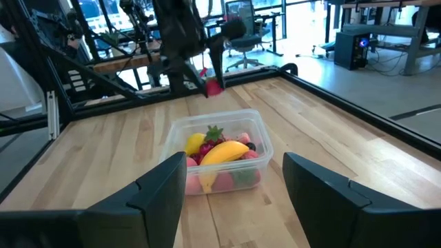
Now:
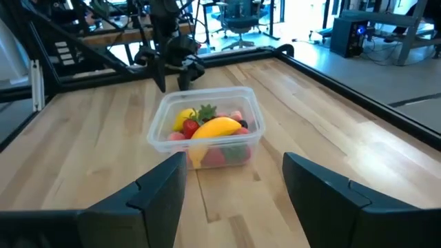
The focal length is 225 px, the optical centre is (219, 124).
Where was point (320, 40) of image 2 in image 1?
[323, 55]
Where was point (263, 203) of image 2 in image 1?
[275, 228]
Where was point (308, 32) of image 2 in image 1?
[311, 47]
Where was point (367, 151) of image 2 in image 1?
[378, 169]
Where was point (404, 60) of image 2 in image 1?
[411, 69]
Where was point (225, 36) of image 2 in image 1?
[230, 55]
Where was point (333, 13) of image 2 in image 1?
[335, 27]
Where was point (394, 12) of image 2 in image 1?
[395, 23]
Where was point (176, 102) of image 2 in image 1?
[185, 126]
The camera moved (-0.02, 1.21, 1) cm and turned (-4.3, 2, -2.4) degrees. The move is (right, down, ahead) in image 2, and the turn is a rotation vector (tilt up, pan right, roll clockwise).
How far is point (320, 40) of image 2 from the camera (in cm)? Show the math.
Match in image 1: (323, 55)
Lens distortion: small
Corrected for the turn = (323, 55) rotated by (4.3, -2, 2.4) degrees = (319, 42)
Parallax in y = 42 − 40 = 2 px, too small to triangulate
Depth ≈ 353.3 cm
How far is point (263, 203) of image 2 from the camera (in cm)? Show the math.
Match in image 1: (275, 228)
Lens distortion: small
Corrected for the turn = (275, 228) rotated by (4.3, -2, 2.4) degrees = (261, 209)
Parallax in y = 209 − 203 = 6 px, too small to triangulate
Depth ≈ 28.1 cm
